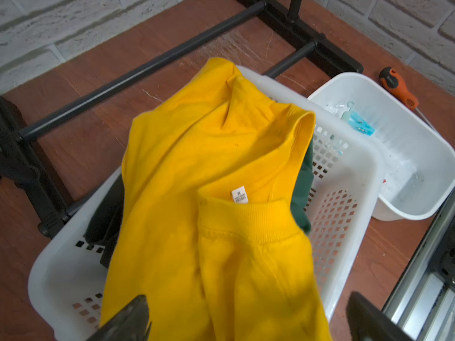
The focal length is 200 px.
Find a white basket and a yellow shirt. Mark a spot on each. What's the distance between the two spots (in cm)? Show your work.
White basket: at (423, 163), depth ≈ 36.4 cm
Yellow shirt: at (216, 258), depth ≈ 13.9 cm
Offset across the image ≈ 34.6 cm
Depth offset = 36.4 - 13.9 = 22.5 cm
Straight-line distance = √(offset across the image² + depth offset²) = √(34.6² + 22.5²) = 41.3 cm
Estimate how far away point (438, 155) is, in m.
0.341
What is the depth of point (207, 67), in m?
0.276
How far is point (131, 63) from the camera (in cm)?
43.0
